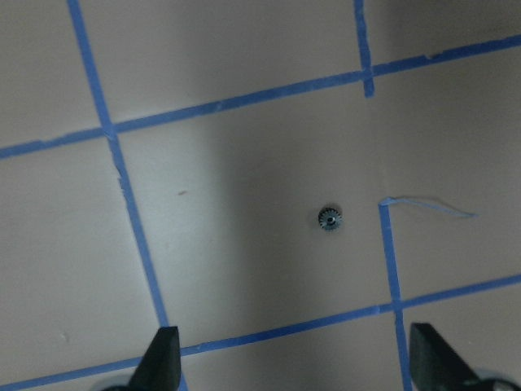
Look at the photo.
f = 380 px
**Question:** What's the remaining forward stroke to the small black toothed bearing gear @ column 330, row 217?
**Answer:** Estimated 21.6 centimeters.

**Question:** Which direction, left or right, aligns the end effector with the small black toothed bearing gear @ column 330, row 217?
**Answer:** The answer is right.

